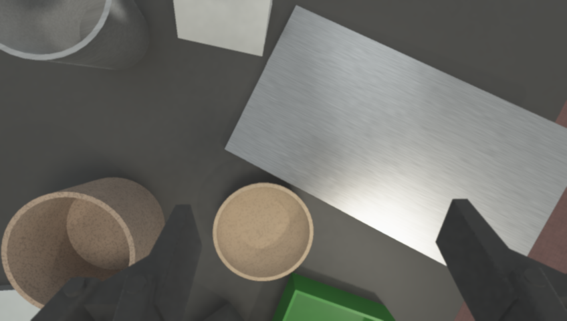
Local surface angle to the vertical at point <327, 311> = 90°
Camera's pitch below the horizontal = 83°
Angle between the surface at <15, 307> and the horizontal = 0°
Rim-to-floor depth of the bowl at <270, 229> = 3 cm
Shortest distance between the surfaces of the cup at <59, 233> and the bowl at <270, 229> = 5 cm
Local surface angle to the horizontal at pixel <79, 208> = 0°
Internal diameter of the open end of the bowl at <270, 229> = 8 cm
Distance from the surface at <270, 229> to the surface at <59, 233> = 18 cm
